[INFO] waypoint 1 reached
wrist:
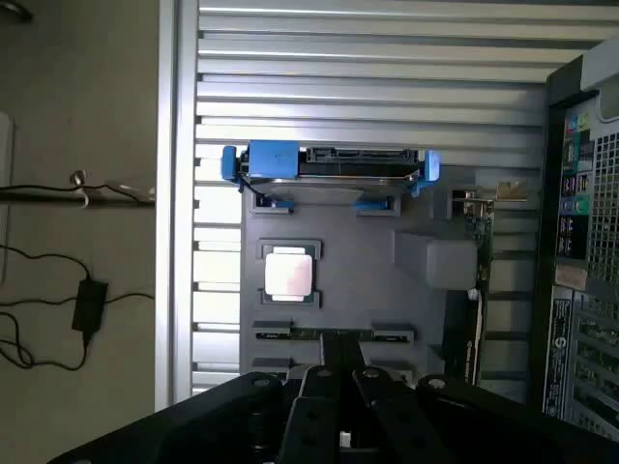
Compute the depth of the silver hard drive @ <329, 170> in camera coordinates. Approximately 206 millimetres.
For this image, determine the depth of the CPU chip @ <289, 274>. Approximately 343 millimetres.
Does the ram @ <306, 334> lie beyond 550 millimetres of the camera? No.
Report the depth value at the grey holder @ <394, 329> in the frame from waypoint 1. Approximately 342 millimetres.
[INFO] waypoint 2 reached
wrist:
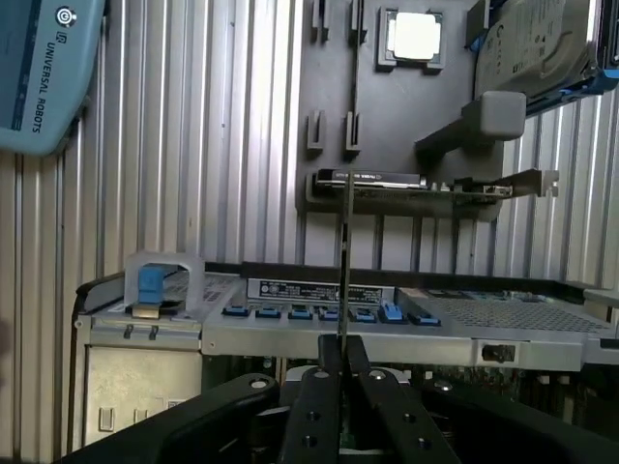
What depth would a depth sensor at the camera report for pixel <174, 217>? Approximately 375 millimetres.
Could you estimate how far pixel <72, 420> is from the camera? Approximately 224 millimetres.
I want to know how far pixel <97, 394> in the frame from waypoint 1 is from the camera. Approximately 1273 millimetres.
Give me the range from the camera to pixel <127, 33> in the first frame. Approximately 1248 millimetres.
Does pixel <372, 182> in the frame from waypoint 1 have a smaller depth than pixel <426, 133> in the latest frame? Yes.
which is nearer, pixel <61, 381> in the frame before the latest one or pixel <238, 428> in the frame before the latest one Pixel <238, 428> in the frame before the latest one.
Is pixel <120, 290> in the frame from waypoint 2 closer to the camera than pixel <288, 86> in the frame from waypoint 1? Yes.
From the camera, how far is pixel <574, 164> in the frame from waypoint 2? Approximately 395 millimetres.
